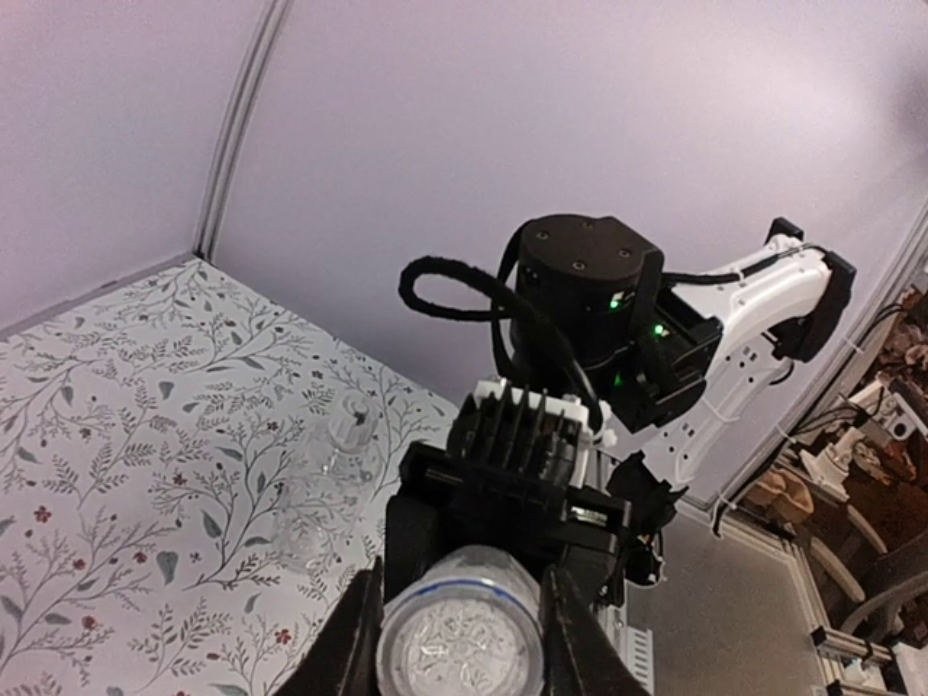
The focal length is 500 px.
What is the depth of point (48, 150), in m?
0.40
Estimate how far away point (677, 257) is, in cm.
63.8
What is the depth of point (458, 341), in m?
0.77
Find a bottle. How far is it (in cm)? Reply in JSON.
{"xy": [334, 470], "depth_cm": 52.3}
